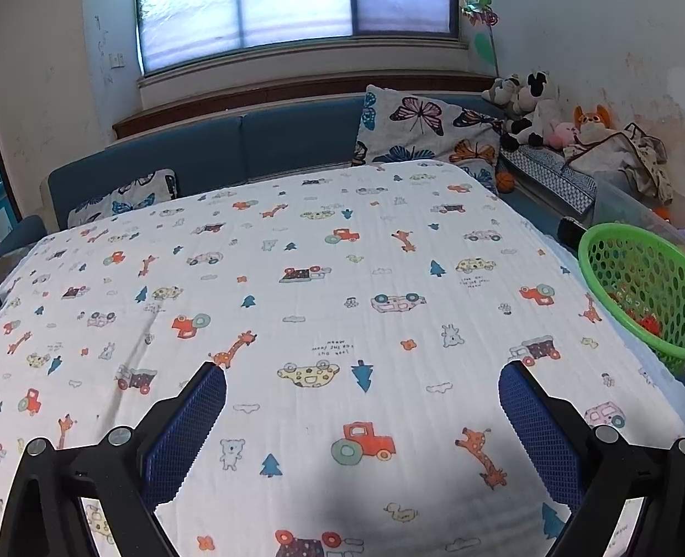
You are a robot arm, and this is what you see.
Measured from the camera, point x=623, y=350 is 24.3 cm away.
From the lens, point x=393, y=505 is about 18.1 cm away.
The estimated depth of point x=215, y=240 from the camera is 47.2 cm.
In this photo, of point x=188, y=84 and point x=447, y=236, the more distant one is point x=188, y=84.
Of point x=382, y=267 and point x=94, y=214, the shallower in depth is point x=382, y=267.
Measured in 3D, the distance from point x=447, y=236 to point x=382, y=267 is 11.1 cm.
